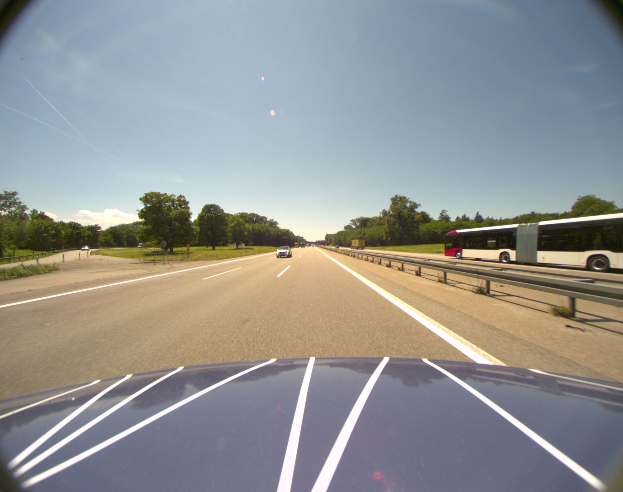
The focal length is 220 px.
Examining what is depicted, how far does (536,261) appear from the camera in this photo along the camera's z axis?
52.9 ft

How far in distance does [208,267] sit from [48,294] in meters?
10.6

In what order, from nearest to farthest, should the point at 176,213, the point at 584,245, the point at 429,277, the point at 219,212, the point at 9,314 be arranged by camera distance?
the point at 9,314, the point at 429,277, the point at 584,245, the point at 176,213, the point at 219,212

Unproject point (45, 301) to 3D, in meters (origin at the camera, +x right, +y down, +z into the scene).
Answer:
(-9.75, 1.95, 7.99)

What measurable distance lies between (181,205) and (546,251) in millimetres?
54312

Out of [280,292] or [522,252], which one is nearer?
[280,292]

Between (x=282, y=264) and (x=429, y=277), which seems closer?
(x=429, y=277)

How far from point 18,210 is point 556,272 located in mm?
69662

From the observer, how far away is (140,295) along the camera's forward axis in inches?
326

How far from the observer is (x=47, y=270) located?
636 inches

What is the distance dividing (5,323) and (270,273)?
969 centimetres

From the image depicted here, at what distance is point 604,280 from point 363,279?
10996mm

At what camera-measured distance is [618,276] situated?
11.8 m

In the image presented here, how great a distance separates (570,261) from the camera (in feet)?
45.9

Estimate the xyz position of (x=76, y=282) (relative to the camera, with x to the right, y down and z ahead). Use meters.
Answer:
(-13.35, 1.92, 12.37)

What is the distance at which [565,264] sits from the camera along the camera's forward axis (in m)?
14.4

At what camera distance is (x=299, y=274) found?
12.5m

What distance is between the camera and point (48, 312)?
6.24m

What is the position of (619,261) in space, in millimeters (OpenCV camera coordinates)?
(16565, 713, 11804)

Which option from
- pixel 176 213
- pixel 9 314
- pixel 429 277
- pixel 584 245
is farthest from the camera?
pixel 176 213

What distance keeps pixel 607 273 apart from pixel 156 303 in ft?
76.2

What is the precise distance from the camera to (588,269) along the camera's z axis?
603 inches

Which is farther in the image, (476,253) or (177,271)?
(476,253)
